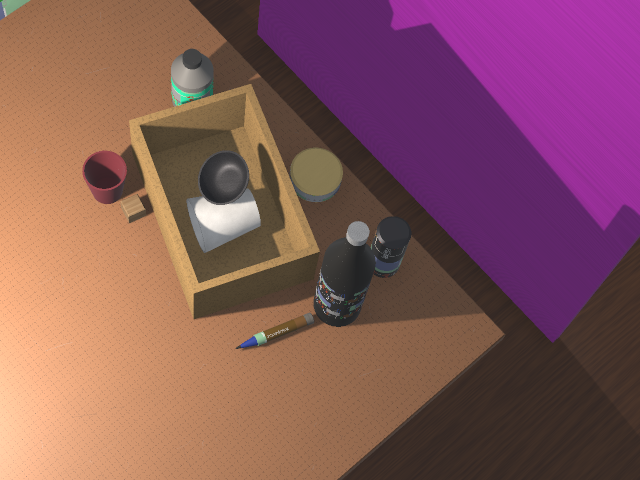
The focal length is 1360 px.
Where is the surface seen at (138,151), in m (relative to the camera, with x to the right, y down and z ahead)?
(-0.281, -0.137, 2.101)

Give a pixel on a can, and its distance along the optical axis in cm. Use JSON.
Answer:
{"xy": [316, 174], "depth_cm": 217.7}

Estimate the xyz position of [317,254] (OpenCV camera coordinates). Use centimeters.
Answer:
(-0.4, 2.2, 204.4)

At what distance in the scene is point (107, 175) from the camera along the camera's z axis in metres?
2.173

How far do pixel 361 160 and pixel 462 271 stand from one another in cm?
33.9

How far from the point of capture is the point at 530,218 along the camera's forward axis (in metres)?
2.638

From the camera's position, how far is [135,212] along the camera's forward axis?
6.995 ft

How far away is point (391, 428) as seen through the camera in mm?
2067

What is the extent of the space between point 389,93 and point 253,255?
75.6 cm

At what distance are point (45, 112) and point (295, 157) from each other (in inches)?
16.39

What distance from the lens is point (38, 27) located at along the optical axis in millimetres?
2274

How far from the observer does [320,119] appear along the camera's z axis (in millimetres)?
3077

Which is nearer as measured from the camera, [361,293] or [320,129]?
[361,293]

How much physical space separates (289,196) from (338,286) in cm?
18.5

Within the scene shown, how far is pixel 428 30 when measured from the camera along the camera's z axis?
248.9cm

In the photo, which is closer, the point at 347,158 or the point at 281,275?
the point at 281,275

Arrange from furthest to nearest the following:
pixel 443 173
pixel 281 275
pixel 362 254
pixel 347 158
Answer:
pixel 347 158 → pixel 443 173 → pixel 281 275 → pixel 362 254

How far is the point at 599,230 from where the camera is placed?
96.55 inches
